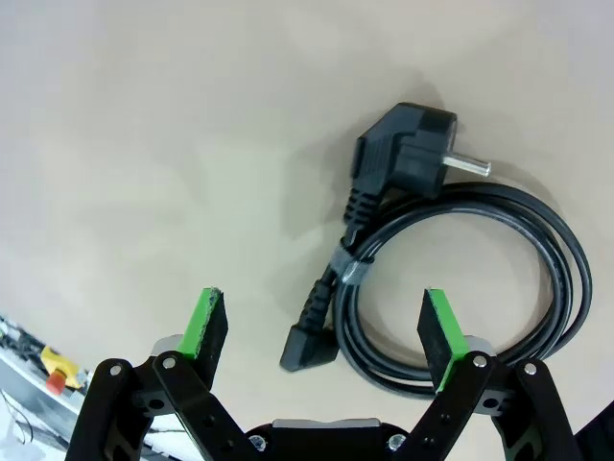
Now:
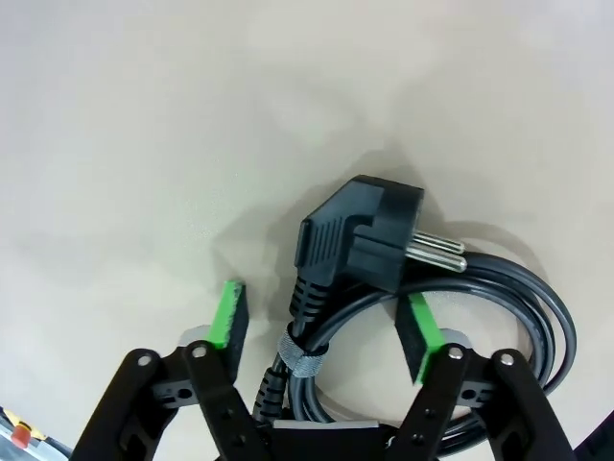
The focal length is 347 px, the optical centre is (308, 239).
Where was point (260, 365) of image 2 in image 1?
[309, 280]
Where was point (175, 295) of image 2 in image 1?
[240, 209]
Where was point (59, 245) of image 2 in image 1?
[135, 166]
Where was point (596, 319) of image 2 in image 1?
out of view
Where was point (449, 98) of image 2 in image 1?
[478, 49]
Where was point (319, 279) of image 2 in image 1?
[370, 188]
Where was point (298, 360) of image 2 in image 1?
[348, 265]
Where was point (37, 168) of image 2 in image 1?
[122, 98]
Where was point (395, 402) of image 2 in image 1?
hidden
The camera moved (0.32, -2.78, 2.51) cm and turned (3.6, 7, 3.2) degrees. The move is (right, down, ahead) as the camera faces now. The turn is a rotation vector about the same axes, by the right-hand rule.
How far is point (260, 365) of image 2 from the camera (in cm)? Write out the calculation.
Same point in image 1: (309, 280)
Lens distortion: too large to triangulate
Estimated depth ~ 16.7 cm
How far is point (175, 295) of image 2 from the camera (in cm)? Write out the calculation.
Same point in image 1: (240, 209)
Lens distortion: too large to triangulate
Estimated depth ~ 15.1 cm
